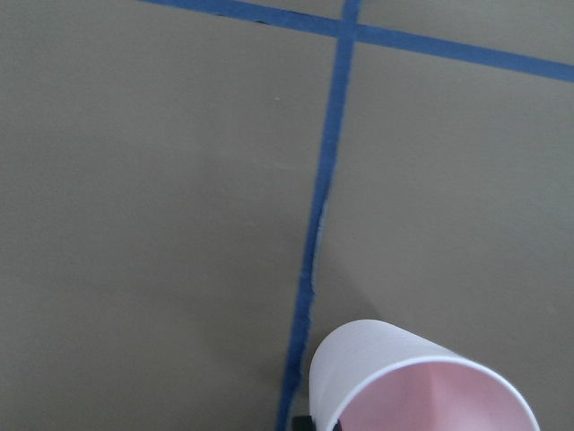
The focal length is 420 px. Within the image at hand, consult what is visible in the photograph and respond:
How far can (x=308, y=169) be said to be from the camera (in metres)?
0.226

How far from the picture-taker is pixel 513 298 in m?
0.234

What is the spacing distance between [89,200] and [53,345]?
0.076 m

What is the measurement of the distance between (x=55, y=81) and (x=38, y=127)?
0.026 m

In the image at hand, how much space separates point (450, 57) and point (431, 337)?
15.7 centimetres

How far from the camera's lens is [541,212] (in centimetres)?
23.7

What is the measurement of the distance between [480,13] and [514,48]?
0.028 meters

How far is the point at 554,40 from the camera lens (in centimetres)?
24.1

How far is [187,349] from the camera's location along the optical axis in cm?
21.8

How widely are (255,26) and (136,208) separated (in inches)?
4.60

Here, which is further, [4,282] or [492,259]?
[492,259]

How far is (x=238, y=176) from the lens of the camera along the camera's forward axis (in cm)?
22.3

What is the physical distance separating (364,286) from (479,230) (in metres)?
0.072

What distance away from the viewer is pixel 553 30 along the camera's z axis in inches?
9.48

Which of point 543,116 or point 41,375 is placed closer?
point 41,375

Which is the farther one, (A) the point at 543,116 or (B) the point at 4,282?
(A) the point at 543,116

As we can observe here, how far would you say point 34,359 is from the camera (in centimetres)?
21.2

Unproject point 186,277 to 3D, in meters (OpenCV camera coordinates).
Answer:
(-0.053, 0.031, 0.219)

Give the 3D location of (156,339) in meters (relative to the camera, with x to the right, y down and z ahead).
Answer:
(-0.068, 0.063, 0.217)

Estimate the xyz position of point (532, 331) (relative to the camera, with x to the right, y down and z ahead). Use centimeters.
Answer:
(13.8, 6.4, 23.4)

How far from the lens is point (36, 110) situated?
216 millimetres
